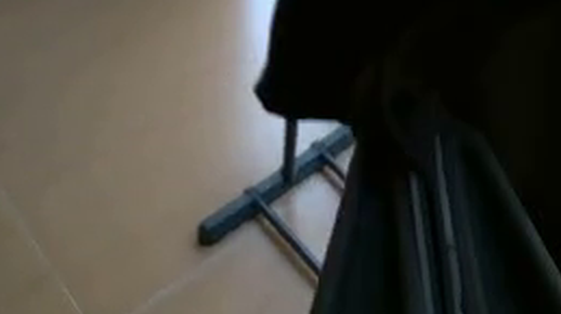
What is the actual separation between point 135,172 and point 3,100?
1.047 feet

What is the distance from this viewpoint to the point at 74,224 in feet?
4.45

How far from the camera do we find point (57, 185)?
1.40 m

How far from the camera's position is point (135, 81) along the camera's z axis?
5.034 ft

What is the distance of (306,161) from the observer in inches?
55.31

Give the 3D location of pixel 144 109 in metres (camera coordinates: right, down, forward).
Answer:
(-0.277, -0.098, 1.498)

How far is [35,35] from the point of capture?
158.5cm

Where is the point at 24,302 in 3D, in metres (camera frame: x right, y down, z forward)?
(-0.439, 0.253, 1.273)

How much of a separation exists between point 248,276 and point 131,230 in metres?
0.24

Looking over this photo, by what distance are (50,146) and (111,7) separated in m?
0.38

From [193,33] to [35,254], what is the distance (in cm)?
59.1

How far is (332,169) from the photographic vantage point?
1408 mm

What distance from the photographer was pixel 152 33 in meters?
1.60

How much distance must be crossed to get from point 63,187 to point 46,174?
1.79 inches

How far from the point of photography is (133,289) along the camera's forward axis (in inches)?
50.88

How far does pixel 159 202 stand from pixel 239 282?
0.749 ft

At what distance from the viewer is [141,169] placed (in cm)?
142.3

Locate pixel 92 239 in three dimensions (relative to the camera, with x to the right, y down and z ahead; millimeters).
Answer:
(-342, 153, 1340)
